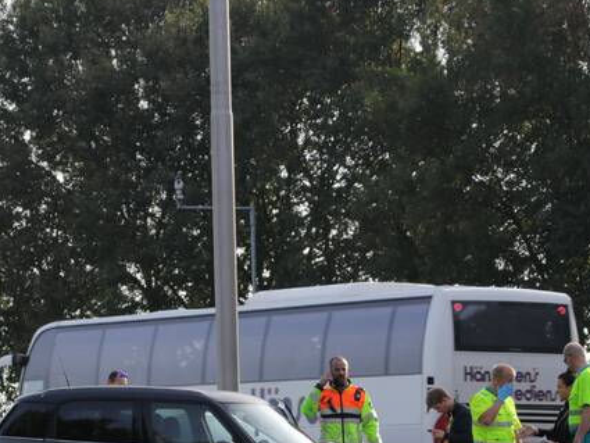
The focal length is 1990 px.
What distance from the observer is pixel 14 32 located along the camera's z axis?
55.2m

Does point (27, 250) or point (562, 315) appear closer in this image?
point (562, 315)

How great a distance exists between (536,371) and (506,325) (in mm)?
834

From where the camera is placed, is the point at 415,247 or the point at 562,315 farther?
the point at 415,247

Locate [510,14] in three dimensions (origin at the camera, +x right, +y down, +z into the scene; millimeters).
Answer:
(4465, -4292, 41929)

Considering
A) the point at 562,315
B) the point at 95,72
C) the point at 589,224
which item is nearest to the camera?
the point at 562,315

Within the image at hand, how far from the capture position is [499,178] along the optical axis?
43375 mm

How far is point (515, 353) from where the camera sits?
30333 millimetres

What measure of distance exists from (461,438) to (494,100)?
832 inches

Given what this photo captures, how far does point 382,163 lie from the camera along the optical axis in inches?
1933

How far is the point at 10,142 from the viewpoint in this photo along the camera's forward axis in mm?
54456

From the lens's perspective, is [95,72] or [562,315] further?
[95,72]

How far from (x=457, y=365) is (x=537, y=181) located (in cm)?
1283

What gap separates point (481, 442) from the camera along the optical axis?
18.4 m

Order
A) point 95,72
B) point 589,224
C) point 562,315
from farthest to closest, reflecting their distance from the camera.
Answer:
point 95,72, point 589,224, point 562,315

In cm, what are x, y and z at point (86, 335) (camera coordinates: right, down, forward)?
(-376, 205, 3585)

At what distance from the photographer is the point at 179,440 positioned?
1598 centimetres

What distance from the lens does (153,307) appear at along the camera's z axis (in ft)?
175

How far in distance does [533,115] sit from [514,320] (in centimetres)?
1252

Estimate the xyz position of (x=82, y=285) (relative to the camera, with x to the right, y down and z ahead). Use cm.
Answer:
(-561, 168, 5253)

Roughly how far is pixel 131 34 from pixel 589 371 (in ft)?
124

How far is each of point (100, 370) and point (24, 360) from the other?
248cm

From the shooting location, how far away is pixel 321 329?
3135cm
